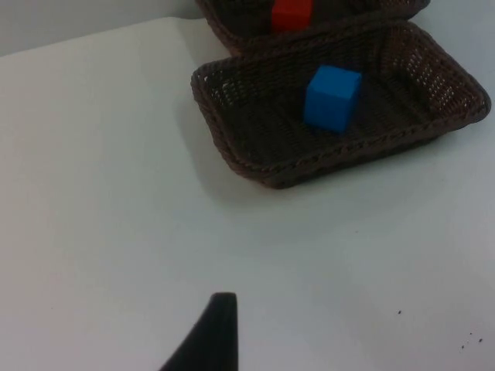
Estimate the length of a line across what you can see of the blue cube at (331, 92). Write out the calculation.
Physical size: about 6.9 cm
Endpoints: (323, 128), (338, 68)
Apparent size = sqrt((338 - 323)^2 + (128 - 68)^2) = 62 px
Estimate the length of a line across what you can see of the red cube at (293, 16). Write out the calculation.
Physical size: about 4.9 cm
Endpoints: (272, 16), (310, 16)
Apparent size = 310 - 272 = 38 px
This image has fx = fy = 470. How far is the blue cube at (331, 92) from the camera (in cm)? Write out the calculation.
Distance from the camera = focal length * physical size / apparent size = 470 * 6.9 / 62 = 52.3 cm
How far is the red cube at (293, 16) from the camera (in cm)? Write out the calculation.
Distance from the camera = focal length * physical size / apparent size = 470 * 4.9 / 38 = 60.6 cm
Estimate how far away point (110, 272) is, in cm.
45.2
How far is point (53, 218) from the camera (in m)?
0.495
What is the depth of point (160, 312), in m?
0.425
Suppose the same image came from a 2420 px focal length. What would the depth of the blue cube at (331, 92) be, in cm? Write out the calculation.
Distance from the camera = focal length * physical size / apparent size = 2420 * 6.9 / 62 = 269.3 cm
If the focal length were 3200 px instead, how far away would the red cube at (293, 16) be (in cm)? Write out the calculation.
Distance from the camera = focal length * physical size / apparent size = 3200 * 4.9 / 38 = 412.6 cm
